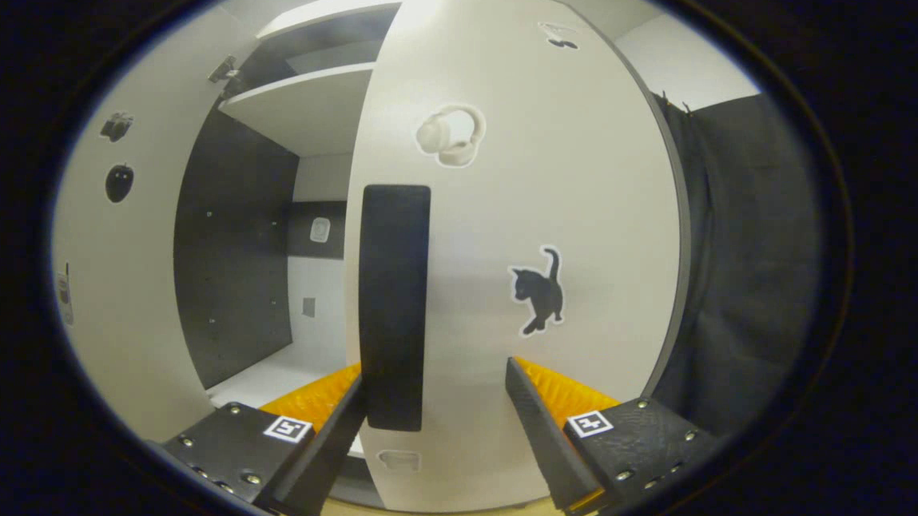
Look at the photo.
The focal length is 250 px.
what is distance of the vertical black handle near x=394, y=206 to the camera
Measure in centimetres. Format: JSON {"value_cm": 11.2}
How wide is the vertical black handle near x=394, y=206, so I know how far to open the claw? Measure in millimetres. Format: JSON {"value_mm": 31}
